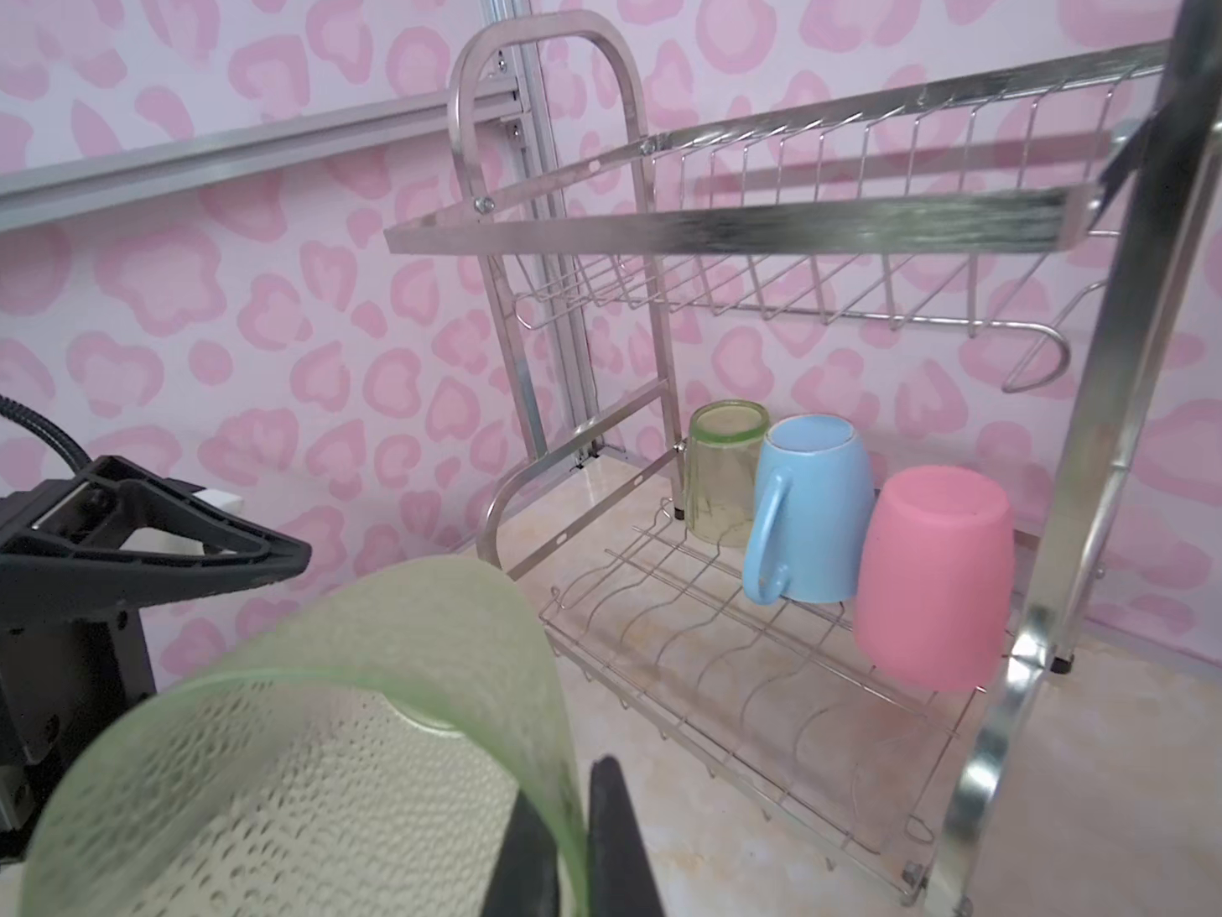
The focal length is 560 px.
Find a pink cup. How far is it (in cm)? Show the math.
Location: (937, 552)
Opposite edges: (924, 687), (947, 467)
Span in pixels = √((947 - 924)² + (687 - 467)²) = 221 px
Real span ≈ 11.7 cm
Depth = focal length · real span / span in pixels = 560 · 11.7 / 221 = 29.6 cm
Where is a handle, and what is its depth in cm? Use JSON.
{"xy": [764, 594], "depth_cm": 38.5}
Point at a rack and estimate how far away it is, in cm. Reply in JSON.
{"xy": [786, 252], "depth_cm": 14.9}
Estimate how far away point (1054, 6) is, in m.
0.31
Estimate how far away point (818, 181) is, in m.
0.43
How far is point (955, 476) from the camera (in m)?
0.31
